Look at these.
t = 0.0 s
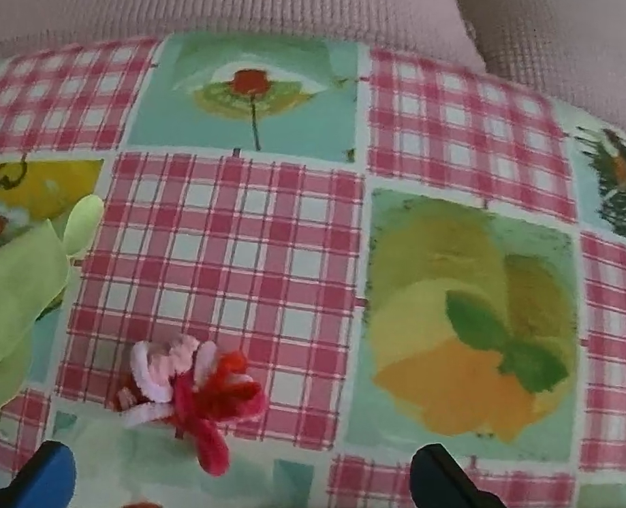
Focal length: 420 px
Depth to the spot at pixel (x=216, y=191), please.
around 19 cm
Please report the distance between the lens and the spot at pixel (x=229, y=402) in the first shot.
around 14 cm
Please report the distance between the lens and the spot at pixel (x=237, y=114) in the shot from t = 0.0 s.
around 21 cm
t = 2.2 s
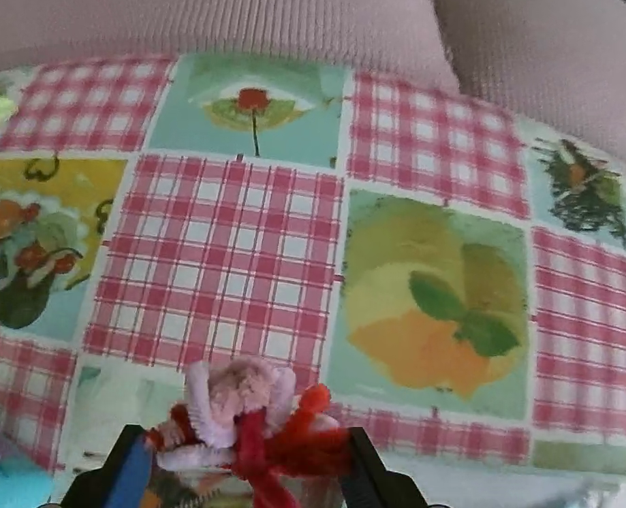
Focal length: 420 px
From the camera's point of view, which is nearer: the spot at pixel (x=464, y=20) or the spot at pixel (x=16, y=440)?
the spot at pixel (x=16, y=440)
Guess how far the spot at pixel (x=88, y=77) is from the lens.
around 26 cm
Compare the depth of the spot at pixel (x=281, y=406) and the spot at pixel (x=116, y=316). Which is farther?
the spot at pixel (x=116, y=316)
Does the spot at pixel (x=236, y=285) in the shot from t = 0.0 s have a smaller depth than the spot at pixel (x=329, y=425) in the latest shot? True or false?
false
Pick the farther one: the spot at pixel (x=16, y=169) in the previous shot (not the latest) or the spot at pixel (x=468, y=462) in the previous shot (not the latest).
the spot at pixel (x=16, y=169) in the previous shot (not the latest)
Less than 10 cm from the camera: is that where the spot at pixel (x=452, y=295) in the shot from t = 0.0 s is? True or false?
false
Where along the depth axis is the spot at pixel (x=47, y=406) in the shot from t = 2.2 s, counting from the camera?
around 17 cm
